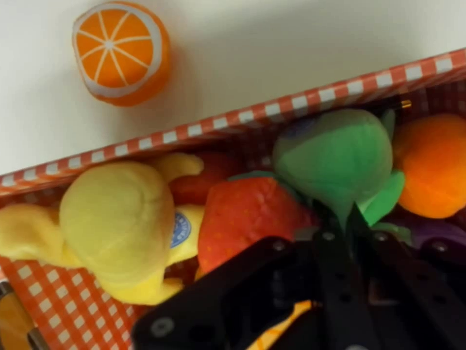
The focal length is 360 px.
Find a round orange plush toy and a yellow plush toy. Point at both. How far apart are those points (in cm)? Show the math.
Round orange plush toy: at (442, 166), depth: about 17.7 cm
Yellow plush toy: at (117, 220), depth: about 14.4 cm
Gap across the image: about 14.9 cm
Depth gap = 17.7 - 14.4 = 3.3 cm
Total distance = sqrt(gap across the image^2 + depth gap^2) = sqrt(14.9^2 + 3.3^2) = 15.3 cm
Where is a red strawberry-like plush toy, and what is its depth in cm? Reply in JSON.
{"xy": [250, 214], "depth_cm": 15.6}
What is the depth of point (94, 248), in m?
0.145
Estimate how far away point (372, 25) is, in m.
0.213
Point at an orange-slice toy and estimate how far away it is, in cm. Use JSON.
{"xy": [119, 48], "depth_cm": 18.4}
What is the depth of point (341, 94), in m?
0.131
